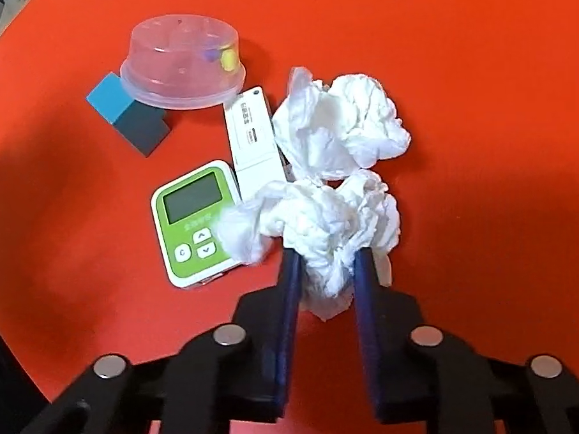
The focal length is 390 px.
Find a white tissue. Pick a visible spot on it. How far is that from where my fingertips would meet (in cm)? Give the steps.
Where the fingertips would meet: pixel (327, 272), depth ~ 12.9 cm
White tissue: pixel (332, 133), depth ~ 13.4 cm
Forward = object depth - fingertip depth = 13.4 - 12.9 = 0.5 cm
Right of the fingertips ~ 0.2 cm
Down from the fingertips ~ -4.7 cm
Total distance = sqrt(forward**2 + right**2 + down**2) = sqrt(0.5**2 + 0.2**2 + (-4.7)**2) = 4.7 cm
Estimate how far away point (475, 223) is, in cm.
13.7
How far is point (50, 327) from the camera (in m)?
0.14
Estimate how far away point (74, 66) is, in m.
0.23
